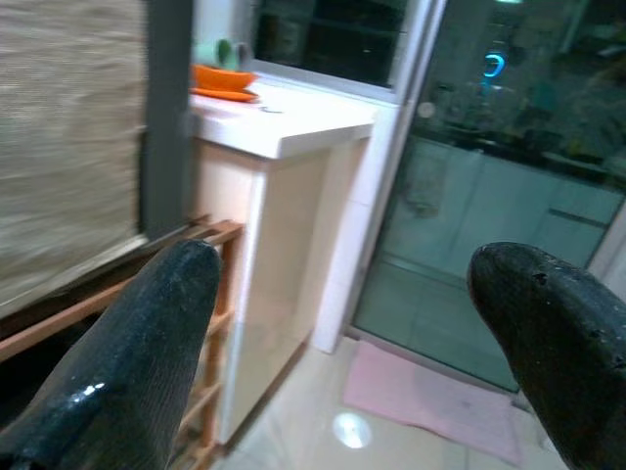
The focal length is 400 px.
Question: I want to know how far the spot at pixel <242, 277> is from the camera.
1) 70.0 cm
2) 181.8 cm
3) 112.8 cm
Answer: 1) 70.0 cm

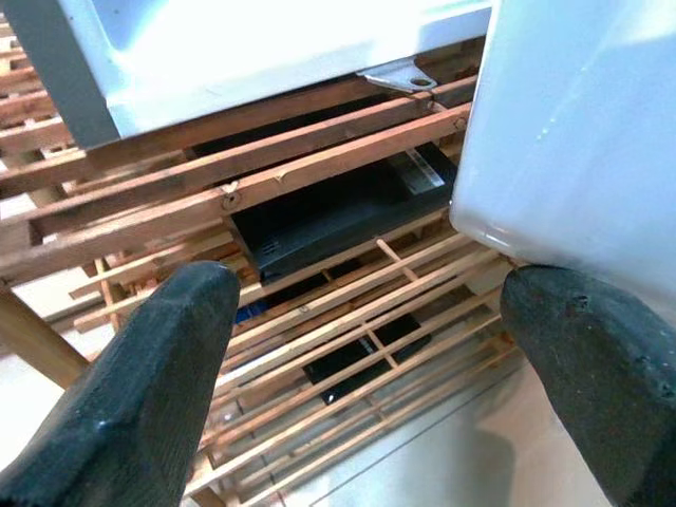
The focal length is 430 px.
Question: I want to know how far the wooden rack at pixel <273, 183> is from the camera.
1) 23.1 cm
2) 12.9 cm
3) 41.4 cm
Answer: 1) 23.1 cm

